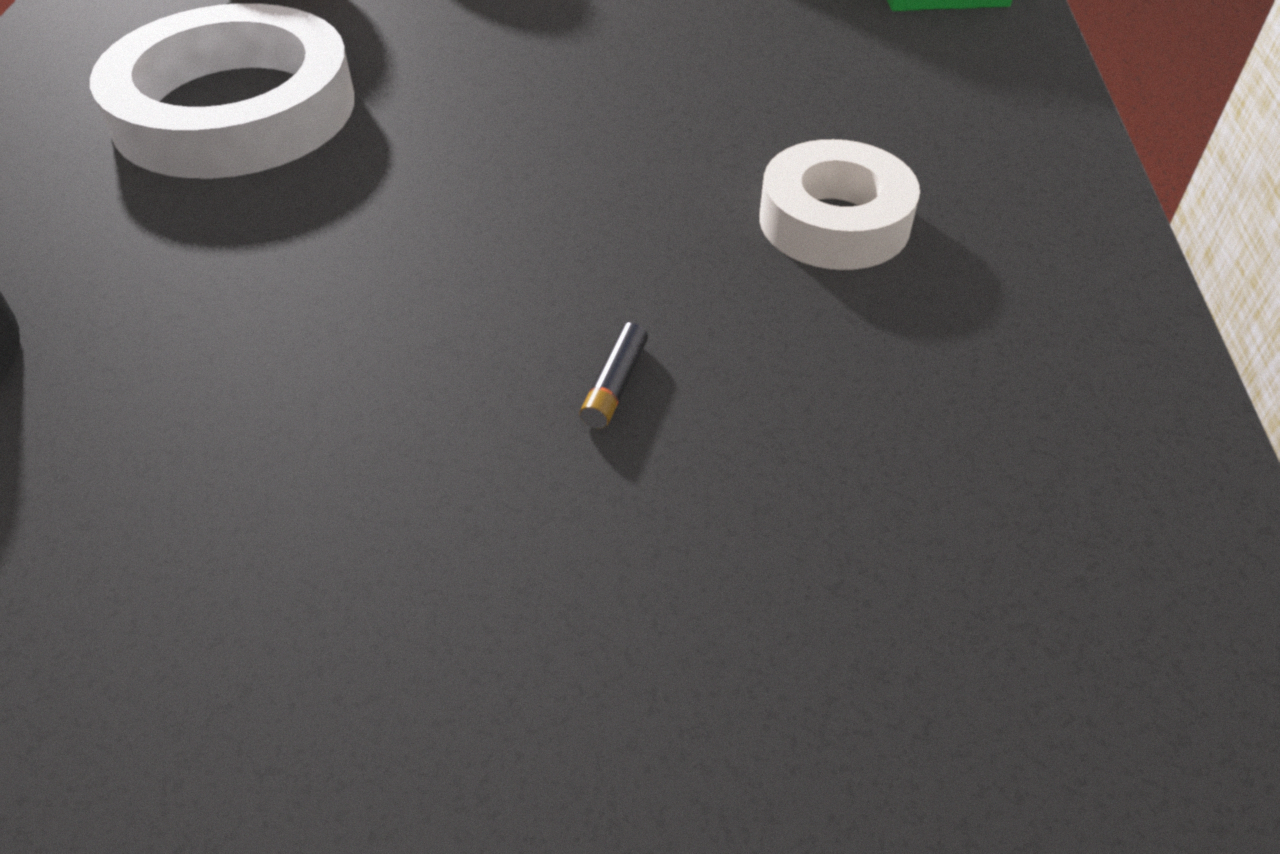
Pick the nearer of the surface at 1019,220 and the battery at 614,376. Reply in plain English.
Looking at the surface at 1019,220 and the battery at 614,376, the camera sits closer to the battery at 614,376.

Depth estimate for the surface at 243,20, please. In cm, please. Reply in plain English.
From where the picture was taken, the surface at 243,20 is about 49.6 centimeters away.

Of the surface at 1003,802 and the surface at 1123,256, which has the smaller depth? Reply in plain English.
Out of the surface at 1003,802 and the surface at 1123,256, closest to the camera is the surface at 1003,802.

